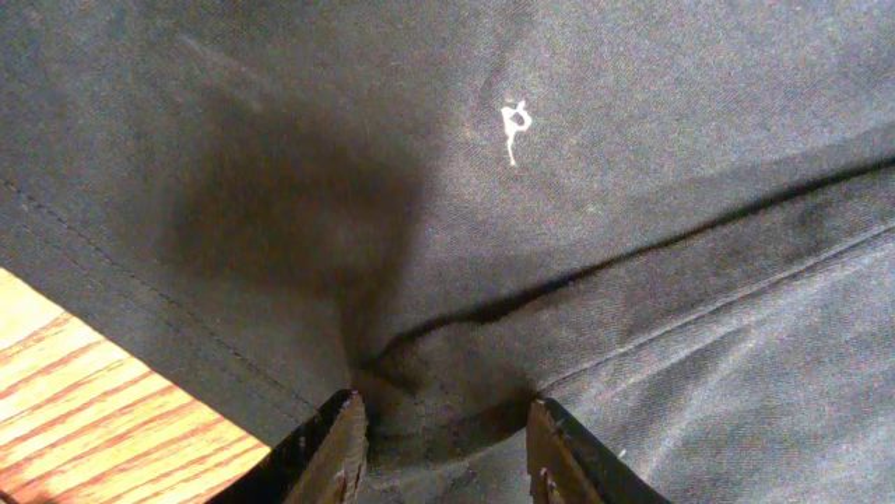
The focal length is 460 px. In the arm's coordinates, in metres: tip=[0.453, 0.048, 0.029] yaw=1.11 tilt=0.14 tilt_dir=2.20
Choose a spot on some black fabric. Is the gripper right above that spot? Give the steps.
Black fabric: pixel (271, 210)
Spot straight below the gripper: (438, 345)
Error right in the image ~ -0.041 m
Error up in the image ~ 0.036 m
Image right, in the arm's axes = (cos(yaw), sin(yaw)) = (cos(1.11), sin(1.11)) = (0.445, 0.896)
Image up, in the arm's axes = (-sin(yaw), cos(yaw)) = (-0.896, 0.445)
Move = error right * image right + error up * image up = -0.041 * (0.445, 0.896) + 0.036 * (-0.896, 0.445) = (-0.051, -0.021) m
New position = tip + move = (0.453, 0.048) + (-0.051, -0.021) = (0.402, 0.027) m
Distance to move = sqrt((-0.051)**2 + (-0.021)**2) = 0.055 m
Lined up (within 0.02 m)? 0.055 >= 0.02, so no
